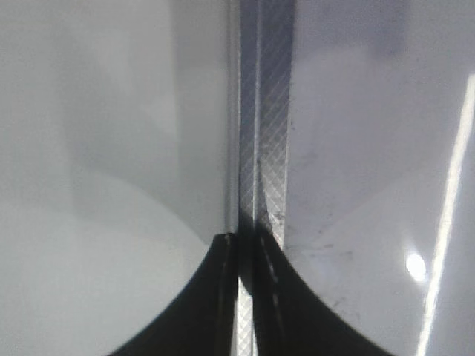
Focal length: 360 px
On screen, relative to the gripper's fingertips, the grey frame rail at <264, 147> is higher.
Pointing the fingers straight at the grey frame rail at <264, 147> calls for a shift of 0.6 centimetres right and 3.9 centimetres up.
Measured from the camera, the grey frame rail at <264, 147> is 11.9 centimetres away.
